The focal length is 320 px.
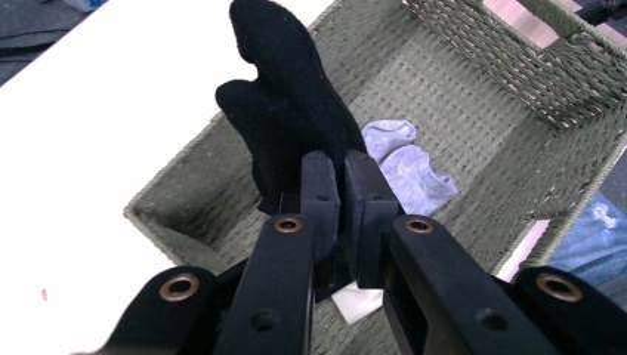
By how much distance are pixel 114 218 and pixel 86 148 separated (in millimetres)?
89

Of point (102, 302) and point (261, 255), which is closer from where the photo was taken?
point (261, 255)

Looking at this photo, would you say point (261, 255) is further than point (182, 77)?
No

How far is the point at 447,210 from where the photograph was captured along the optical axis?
0.354 m

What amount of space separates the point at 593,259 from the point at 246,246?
406 millimetres

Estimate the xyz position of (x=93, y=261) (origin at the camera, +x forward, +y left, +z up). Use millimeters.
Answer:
(339, 233, -90)

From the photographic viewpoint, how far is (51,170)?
0.357m

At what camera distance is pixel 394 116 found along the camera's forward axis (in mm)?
376

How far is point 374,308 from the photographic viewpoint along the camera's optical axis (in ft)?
1.057

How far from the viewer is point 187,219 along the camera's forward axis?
0.332m

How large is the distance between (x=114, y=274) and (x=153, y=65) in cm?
24.5

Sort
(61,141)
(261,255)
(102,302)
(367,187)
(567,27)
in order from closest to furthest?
(261,255), (367,187), (567,27), (102,302), (61,141)

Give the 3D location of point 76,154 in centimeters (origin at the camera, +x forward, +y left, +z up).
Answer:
(36.2, 26.9, 2.5)

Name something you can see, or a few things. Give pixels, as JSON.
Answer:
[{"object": "sock", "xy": [292, 126]}]

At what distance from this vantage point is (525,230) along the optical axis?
287 mm

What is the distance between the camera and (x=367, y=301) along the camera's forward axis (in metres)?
0.323

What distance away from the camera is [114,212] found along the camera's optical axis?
13.79 inches

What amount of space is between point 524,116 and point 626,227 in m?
0.179
